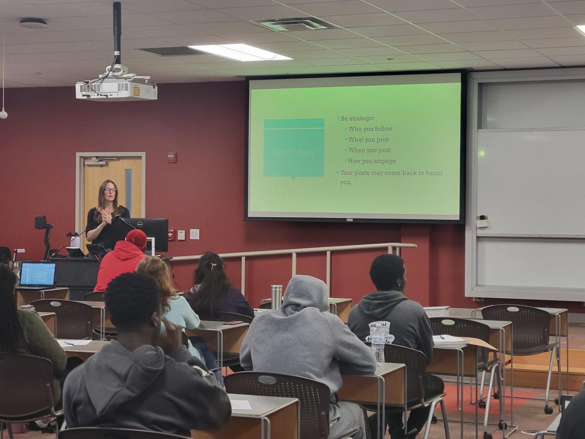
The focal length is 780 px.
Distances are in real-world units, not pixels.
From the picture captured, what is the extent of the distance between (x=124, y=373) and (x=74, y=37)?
18.1ft

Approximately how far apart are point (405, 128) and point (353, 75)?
0.86m

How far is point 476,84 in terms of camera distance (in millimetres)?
8555

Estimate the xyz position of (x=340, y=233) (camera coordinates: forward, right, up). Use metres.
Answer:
(9.20, 0.57, -0.16)

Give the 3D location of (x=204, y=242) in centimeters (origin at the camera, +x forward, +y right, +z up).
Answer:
(983, -112, -29)

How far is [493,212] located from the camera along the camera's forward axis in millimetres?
8641

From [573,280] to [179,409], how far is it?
23.3ft

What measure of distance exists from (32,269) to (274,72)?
354 cm

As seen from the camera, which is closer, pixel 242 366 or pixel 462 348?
pixel 242 366

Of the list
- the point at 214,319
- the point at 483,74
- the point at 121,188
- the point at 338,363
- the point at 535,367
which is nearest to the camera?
the point at 338,363

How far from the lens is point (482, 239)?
877 cm

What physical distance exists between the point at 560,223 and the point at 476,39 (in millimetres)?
2538

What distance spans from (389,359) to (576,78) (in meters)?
5.60

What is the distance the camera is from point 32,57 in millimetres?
8102

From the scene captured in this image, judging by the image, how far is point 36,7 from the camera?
589cm

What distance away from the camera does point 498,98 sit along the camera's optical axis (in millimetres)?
8766

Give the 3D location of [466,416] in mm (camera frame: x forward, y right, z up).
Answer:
(5273, 1176, -1331)

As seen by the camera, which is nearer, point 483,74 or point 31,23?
point 31,23

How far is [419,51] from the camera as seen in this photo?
7492 mm

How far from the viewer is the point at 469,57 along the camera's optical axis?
305 inches

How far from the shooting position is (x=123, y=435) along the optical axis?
6.92ft

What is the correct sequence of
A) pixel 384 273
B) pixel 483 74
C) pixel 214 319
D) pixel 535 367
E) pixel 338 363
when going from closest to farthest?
1. pixel 338 363
2. pixel 384 273
3. pixel 214 319
4. pixel 535 367
5. pixel 483 74
